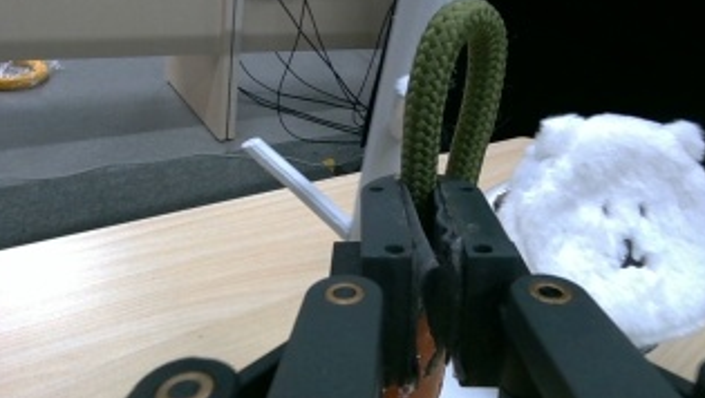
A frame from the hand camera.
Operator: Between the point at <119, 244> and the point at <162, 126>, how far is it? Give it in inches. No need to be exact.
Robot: My estimate is 61 in.
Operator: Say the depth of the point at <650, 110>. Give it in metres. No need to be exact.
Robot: 0.97 m.
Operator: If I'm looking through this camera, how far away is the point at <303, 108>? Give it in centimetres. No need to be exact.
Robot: 205 cm or so.
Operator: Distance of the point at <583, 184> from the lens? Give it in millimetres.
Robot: Roughly 254 mm from the viewpoint.
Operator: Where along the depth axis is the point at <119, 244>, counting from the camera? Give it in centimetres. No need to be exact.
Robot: 36 cm, roughly.
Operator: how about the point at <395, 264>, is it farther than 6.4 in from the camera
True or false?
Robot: false
